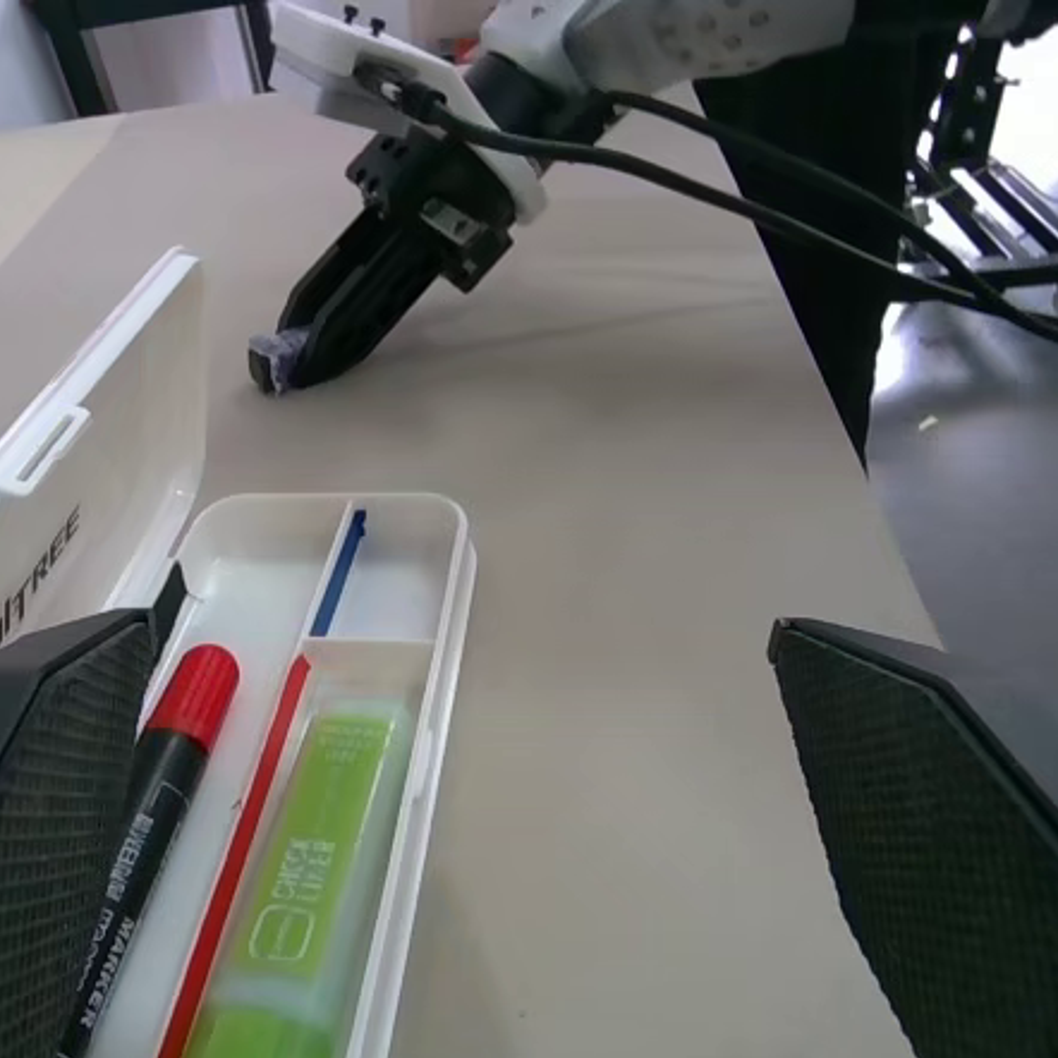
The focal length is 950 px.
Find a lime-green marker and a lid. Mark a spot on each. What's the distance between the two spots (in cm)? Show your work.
Lime-green marker: pixel (266, 1042), depth ≈ 16.6 cm
Lid: pixel (58, 532), depth ≈ 20.2 cm
Gap in the image plane ≈ 10.4 cm
Depth gap = 20.2 - 16.6 = 3.6 cm
Distance = sqrt(gap in the image plane^2 + depth gap^2) = sqrt(10.4^2 + 3.6^2) = 11.0 cm
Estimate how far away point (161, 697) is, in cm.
23.7
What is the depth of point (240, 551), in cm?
28.7
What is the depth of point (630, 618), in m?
0.253
